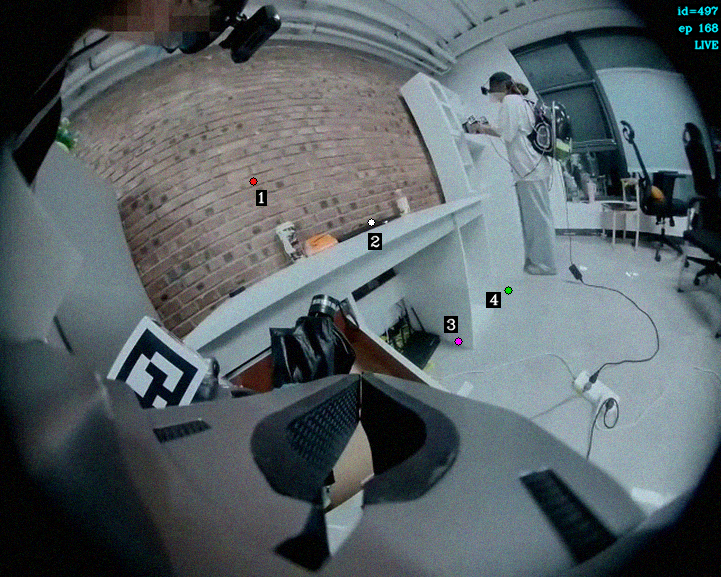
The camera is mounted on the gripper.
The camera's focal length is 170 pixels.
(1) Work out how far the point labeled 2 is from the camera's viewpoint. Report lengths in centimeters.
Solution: 102.1 cm.
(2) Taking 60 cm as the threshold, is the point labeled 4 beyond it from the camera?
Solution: Yep.
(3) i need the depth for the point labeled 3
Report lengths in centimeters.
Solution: 84.2 cm.
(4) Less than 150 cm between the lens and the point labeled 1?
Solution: Yep.
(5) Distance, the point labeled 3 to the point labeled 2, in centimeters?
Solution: 85.8 cm.
